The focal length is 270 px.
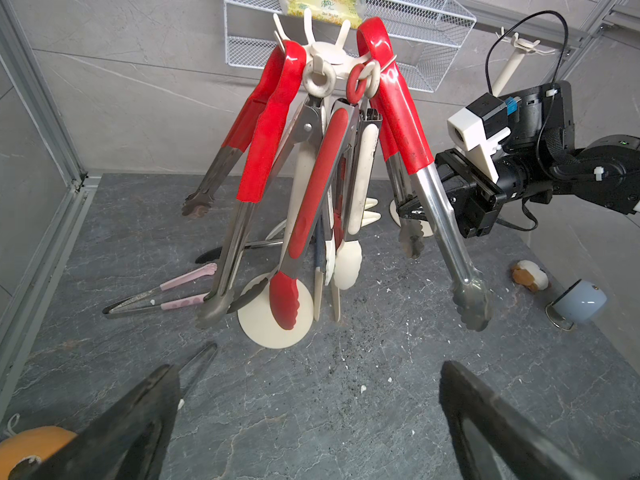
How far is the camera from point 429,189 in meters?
0.236

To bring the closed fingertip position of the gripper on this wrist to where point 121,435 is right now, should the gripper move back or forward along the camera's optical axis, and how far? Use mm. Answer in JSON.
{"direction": "back", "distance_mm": 29}

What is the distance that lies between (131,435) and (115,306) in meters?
0.462

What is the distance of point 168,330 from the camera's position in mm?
431

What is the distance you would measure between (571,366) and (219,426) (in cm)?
67.1

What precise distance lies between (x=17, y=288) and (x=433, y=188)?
2.255 feet

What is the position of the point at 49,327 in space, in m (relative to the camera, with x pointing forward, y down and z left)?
(0.392, 0.124, 0.410)

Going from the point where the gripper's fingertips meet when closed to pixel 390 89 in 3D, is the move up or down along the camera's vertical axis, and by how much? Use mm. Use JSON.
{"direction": "up", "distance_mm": 153}

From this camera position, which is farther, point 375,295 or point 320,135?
point 375,295

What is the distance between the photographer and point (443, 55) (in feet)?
1.756

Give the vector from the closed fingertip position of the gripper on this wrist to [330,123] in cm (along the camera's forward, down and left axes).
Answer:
(10.4, -13.0, -1.1)

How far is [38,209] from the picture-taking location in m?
0.508

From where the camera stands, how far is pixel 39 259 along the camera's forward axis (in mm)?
493

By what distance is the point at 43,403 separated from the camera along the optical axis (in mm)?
342

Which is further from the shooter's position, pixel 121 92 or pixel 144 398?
pixel 121 92

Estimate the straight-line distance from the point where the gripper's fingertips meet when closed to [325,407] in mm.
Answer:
374

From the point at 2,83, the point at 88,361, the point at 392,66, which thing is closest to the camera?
the point at 392,66

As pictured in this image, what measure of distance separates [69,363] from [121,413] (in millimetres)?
447

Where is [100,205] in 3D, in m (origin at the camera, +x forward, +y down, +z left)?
(0.543, -0.070, 0.464)

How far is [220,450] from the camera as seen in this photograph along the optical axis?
14.11 inches

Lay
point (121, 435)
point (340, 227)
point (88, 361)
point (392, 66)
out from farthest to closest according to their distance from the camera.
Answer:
1. point (88, 361)
2. point (340, 227)
3. point (392, 66)
4. point (121, 435)

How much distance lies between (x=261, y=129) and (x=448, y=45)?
47.1 cm

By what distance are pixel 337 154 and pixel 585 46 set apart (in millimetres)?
891

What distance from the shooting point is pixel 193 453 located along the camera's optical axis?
0.349 metres

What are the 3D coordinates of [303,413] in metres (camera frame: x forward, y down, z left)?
(0.407, 0.240, 0.026)

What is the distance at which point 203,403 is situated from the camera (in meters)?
0.384

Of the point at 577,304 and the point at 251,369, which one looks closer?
the point at 251,369
